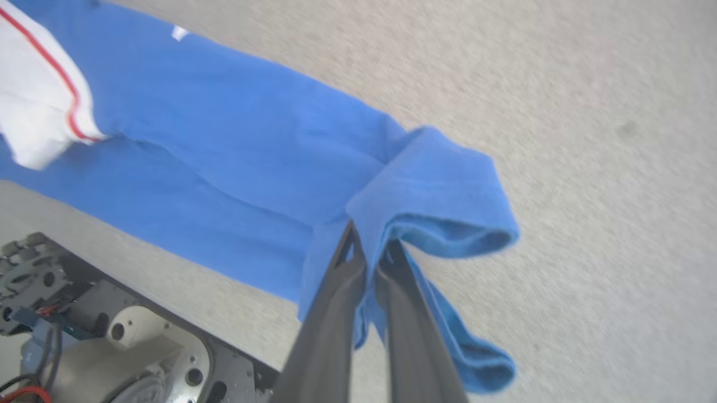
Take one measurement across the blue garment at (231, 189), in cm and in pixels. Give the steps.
Physical span ≈ 15.1 cm
Edges: (197, 262), (288, 69)
Apparent span = √((288 − 197)² + (262 − 69)²) = 213 px
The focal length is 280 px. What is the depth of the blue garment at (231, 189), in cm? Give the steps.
Distance = focal length × physical span ÷ apparent span = 280 × 15.1 ÷ 213 = 19.8 cm
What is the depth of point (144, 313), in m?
0.43
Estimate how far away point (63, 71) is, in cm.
18.6
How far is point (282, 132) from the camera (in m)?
0.18
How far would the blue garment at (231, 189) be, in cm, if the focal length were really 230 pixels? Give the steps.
Distance = focal length × physical span ÷ apparent span = 230 × 15.1 ÷ 213 = 16.3 cm
